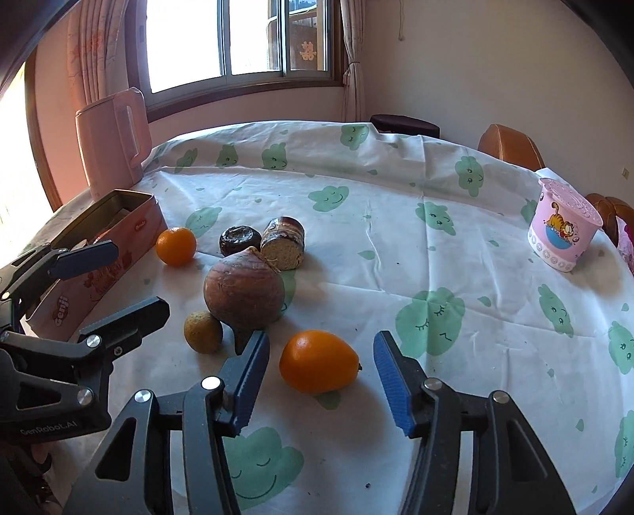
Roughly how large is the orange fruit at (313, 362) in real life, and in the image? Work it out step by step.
True size ≈ 3.9 cm
Opposite edges: (281, 354), (357, 373)
Apparent size = sqrt((357 - 281)^2 + (373 - 354)^2) = 78 px
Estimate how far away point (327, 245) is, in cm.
21.1
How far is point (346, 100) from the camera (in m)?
1.837
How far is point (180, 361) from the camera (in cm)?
13.3
